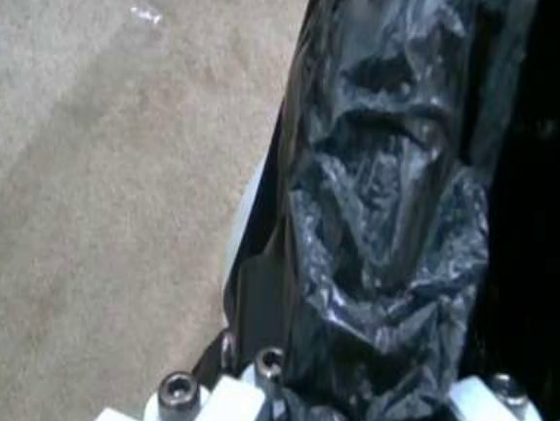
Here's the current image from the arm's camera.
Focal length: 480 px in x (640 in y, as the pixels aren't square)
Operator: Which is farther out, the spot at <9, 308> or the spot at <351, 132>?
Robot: the spot at <9, 308>
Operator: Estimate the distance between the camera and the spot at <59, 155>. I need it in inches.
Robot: 19.9 in
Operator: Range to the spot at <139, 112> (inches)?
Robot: 22.0 in
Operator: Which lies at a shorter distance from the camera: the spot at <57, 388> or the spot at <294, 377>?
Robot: the spot at <294, 377>
